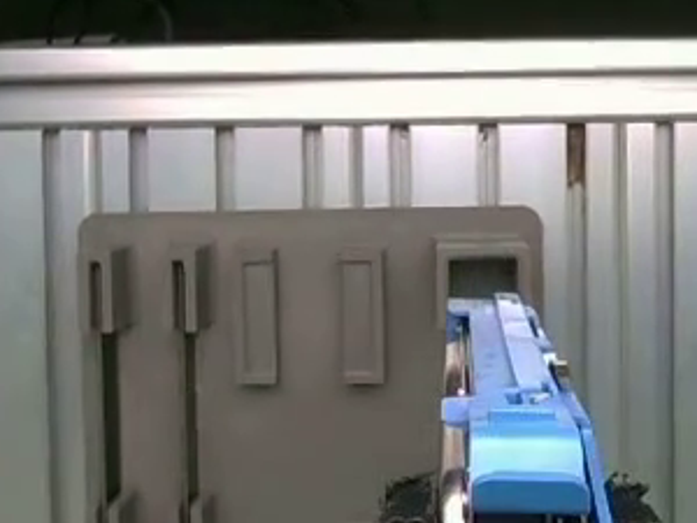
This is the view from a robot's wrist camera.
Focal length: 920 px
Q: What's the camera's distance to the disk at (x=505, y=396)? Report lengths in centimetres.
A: about 17.4 cm
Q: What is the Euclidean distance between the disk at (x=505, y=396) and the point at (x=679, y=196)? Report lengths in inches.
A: about 10.4 in
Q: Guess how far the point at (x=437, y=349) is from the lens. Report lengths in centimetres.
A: about 41.4 cm
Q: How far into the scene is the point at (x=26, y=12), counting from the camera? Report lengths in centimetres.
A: about 128.5 cm
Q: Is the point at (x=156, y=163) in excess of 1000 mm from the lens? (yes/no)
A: no
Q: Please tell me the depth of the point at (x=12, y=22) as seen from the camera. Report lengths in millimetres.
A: about 1289 mm
